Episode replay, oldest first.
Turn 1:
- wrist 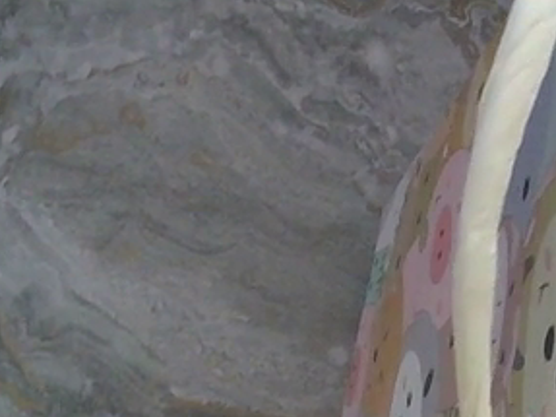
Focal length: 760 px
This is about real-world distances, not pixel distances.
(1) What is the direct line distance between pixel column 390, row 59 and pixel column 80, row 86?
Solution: 6.7in.
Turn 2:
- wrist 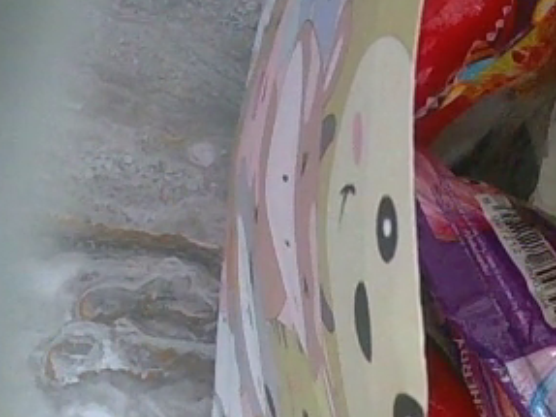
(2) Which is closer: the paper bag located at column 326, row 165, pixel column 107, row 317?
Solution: The paper bag located at column 326, row 165.
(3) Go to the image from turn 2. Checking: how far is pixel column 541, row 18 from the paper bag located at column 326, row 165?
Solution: 3.2in.
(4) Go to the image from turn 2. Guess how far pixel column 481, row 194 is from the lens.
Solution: 7.0in.
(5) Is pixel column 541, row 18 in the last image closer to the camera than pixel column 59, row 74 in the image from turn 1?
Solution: Yes.
